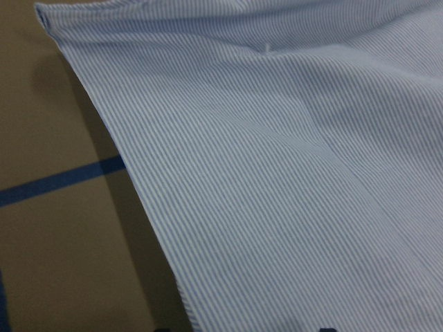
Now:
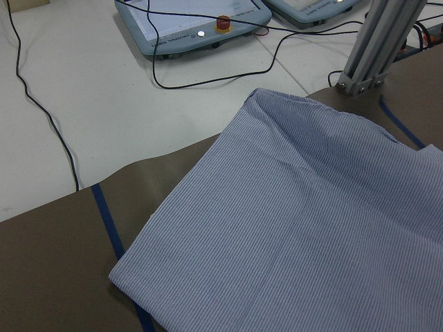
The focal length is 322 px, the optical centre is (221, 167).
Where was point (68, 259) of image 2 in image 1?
out of view
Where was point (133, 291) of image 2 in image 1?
out of view
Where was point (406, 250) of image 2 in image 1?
out of view
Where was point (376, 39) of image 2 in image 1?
out of view
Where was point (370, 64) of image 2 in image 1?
out of view
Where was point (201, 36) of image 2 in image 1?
out of view
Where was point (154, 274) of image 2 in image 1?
out of view
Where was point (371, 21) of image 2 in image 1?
out of view
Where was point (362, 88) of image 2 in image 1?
out of view
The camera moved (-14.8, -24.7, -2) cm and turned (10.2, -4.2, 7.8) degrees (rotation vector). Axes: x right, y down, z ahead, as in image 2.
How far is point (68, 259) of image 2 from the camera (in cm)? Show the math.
In image 1: out of view, so can't triangulate
Depth ≈ 33.4 cm
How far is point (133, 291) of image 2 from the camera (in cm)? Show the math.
In image 1: out of view, so can't triangulate
Depth ≈ 31.5 cm
